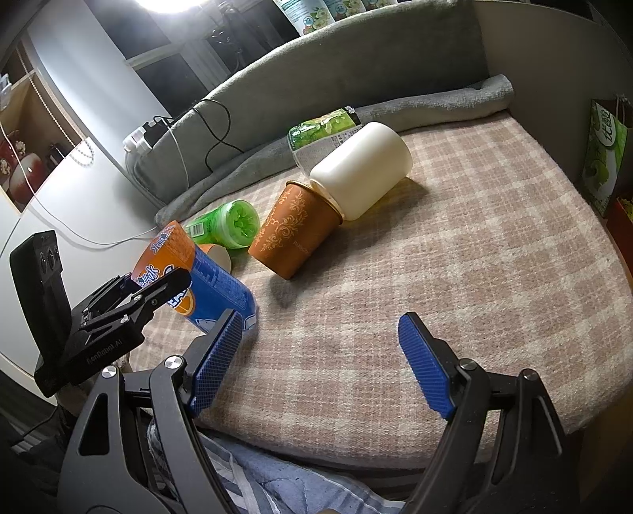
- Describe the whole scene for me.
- Several cups and containers, in white, brown, green, and blue and orange, lie in a group on a checked beige and white cloth with a grey padded edge behind it. Two black gripper fingers with blue ridged pads reach in from the bottom, and another black gripper is at the left beside the blue and orange container. A window, some cables and a bright light are visible in the background.
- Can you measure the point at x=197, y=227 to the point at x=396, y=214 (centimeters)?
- 26.9 cm
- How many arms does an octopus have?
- An octopus has eight arms.
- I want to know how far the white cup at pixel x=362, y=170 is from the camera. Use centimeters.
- 21.7 cm
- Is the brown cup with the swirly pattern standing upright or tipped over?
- Tipped over, leaning on its side
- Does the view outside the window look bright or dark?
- Dark
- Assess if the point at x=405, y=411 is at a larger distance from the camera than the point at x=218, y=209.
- no
